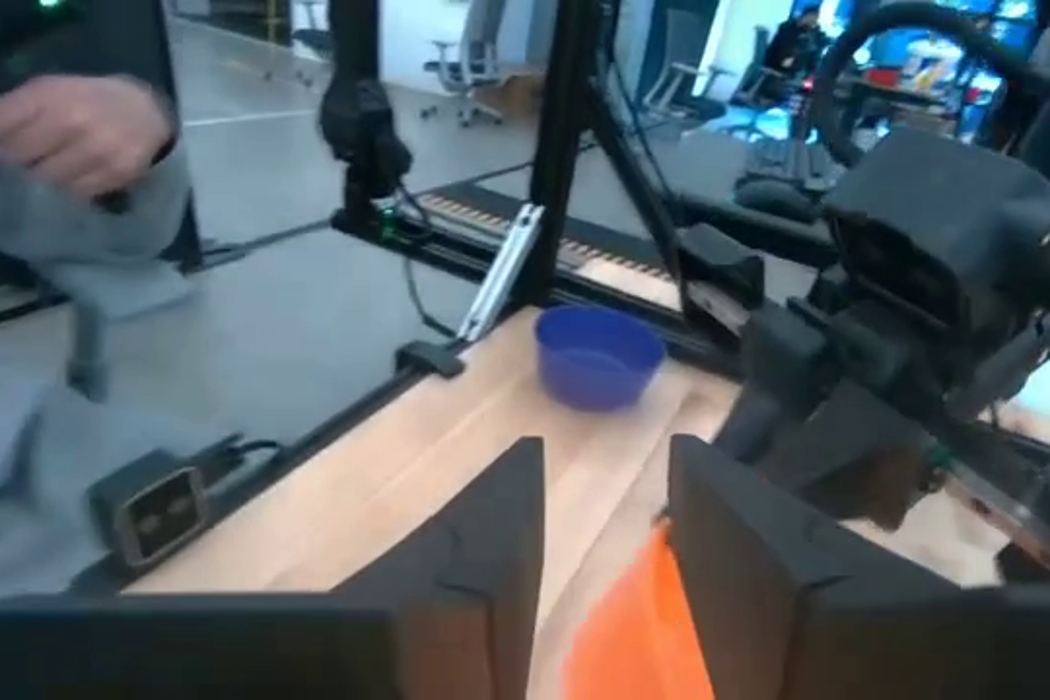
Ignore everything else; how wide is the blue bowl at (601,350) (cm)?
about 11.1 cm
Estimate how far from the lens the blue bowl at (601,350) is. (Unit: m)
about 0.602 m
